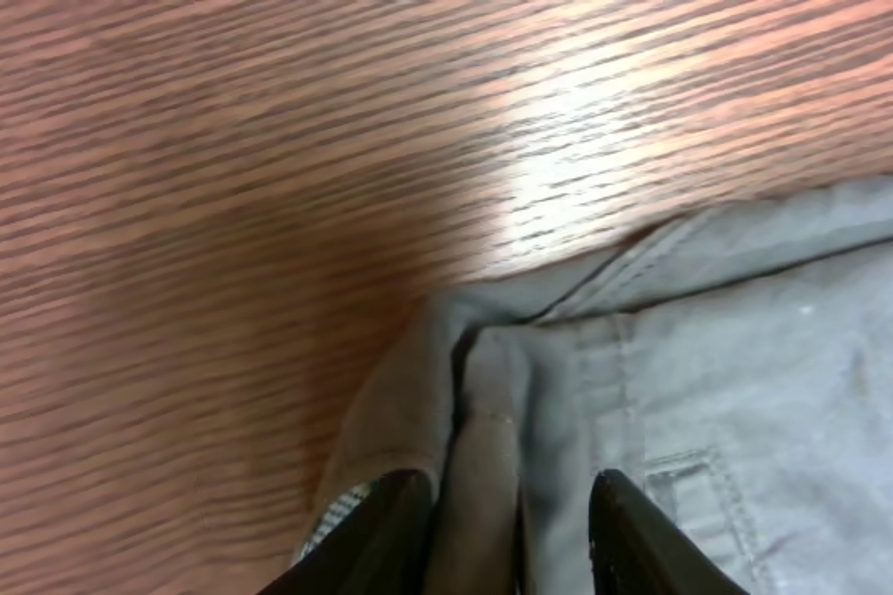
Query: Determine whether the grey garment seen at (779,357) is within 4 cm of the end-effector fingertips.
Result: No
